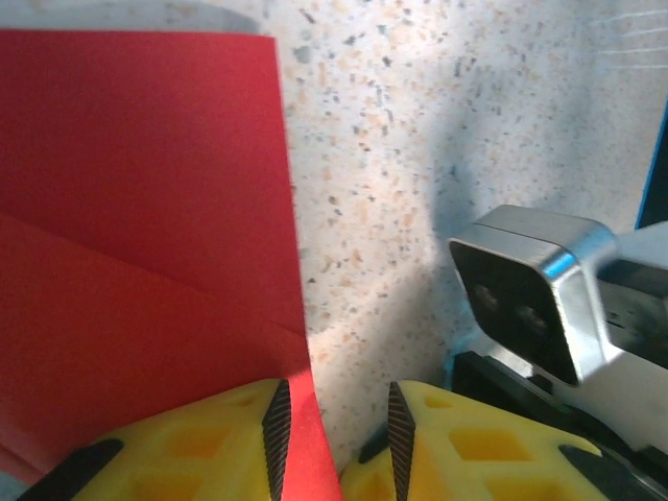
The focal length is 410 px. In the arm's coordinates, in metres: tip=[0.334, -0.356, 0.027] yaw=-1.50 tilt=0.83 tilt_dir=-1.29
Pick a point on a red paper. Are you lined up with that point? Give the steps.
Red paper: pixel (144, 156)
Going straight down, the gripper lands at: (313, 382)
Offset right in the picture ≈ -0.032 m
Offset up in the picture ≈ 0.056 m
Picture right, in the arm's axes = (cos(yaw), sin(yaw)) = (cos(-1.50), sin(-1.50)) = (0.071, -0.997)
Picture up, in the arm's axes = (-sin(yaw), cos(yaw)) = (0.997, 0.071)
Move = offset right × picture right + offset up × picture up = -0.032 × (0.071, -0.997) + 0.056 × (0.997, 0.071) = (0.054, 0.036) m
Goal = tip + move = (0.334, -0.356) + (0.054, 0.036) = (0.388, -0.320) m
Length of the move = √(0.054² + 0.036²) = 0.065 m
Lined up (within 0.02 m)? 0.065 ≥ 0.02, so no
